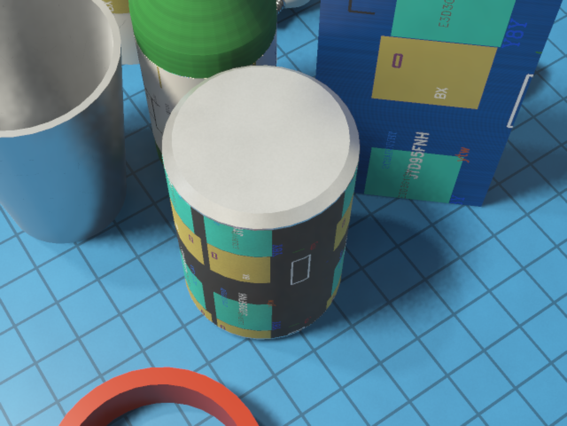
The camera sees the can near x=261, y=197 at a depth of 32.0 centimeters.
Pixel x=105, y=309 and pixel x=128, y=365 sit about 3.0 centimeters from each other.
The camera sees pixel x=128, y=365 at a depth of 40.4 centimeters.
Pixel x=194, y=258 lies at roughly 36.4 centimeters from the camera.
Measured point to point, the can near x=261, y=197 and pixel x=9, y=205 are 14.1 centimeters apart.
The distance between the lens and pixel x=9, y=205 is 40.3 centimeters.
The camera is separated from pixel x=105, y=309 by 41.8 centimeters.
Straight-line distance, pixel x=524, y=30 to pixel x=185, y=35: 13.1 centimeters.
